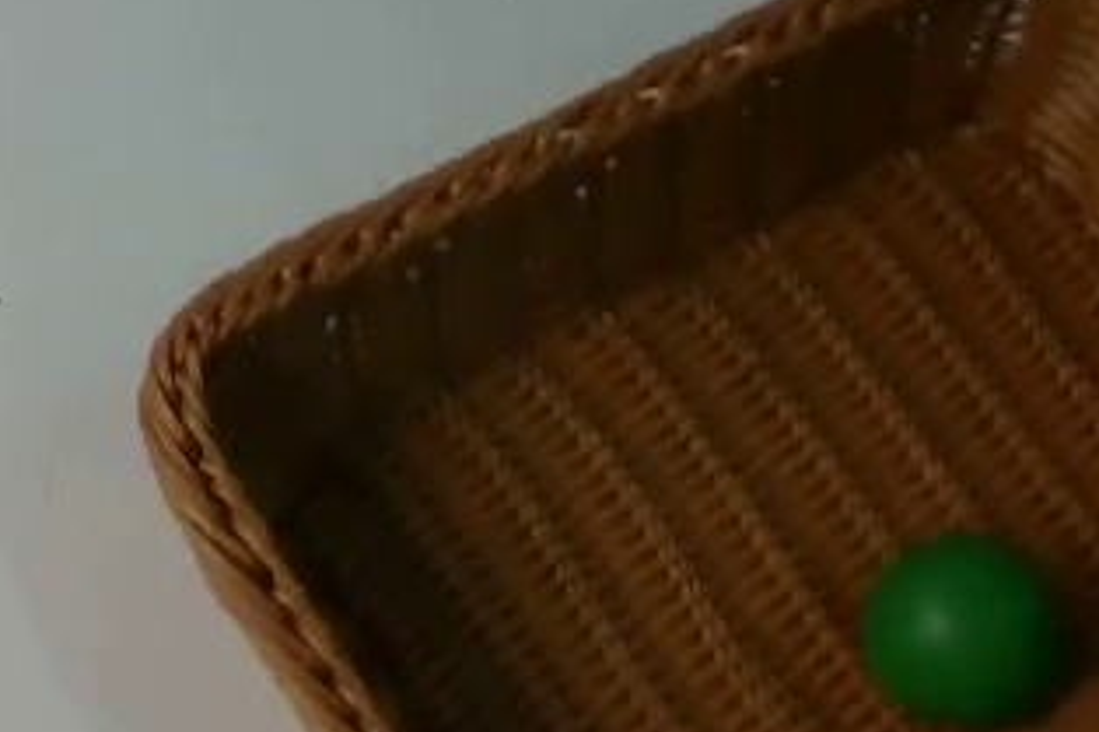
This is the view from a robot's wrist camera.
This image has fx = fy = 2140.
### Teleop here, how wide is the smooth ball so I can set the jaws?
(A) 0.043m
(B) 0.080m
(A)

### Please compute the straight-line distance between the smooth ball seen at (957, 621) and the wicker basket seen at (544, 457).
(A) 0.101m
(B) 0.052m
(A)

